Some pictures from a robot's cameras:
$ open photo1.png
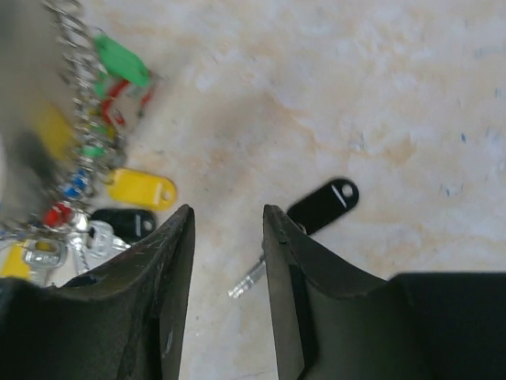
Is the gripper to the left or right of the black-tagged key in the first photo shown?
left

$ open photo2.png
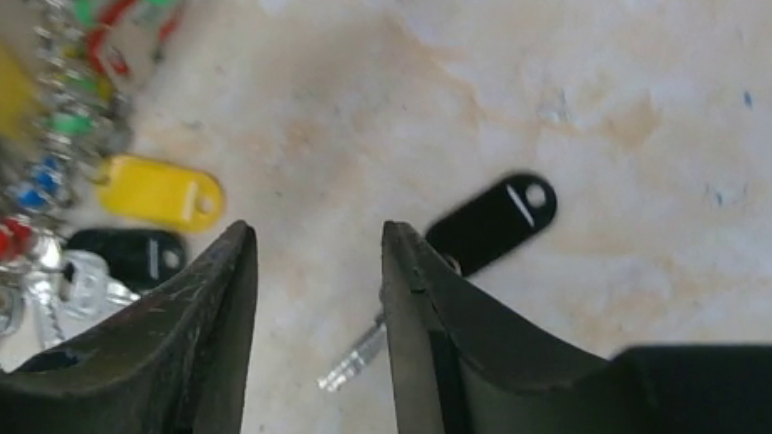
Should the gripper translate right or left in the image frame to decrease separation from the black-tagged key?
right

